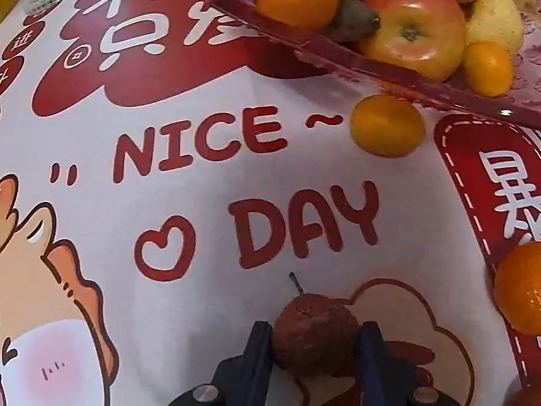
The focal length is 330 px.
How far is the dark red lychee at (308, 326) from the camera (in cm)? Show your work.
Real size ≈ 3.0 cm
Edges: (274, 323), (359, 332)
Size in pixels = sqrt((359 - 274)^2 + (332 - 323)^2) = 85 px
Distance = focal length * real size / size in pixels = 330 * 3.0 / 85 = 11.6 cm
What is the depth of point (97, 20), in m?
0.191
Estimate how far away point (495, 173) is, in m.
0.170
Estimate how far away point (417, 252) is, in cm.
14.6
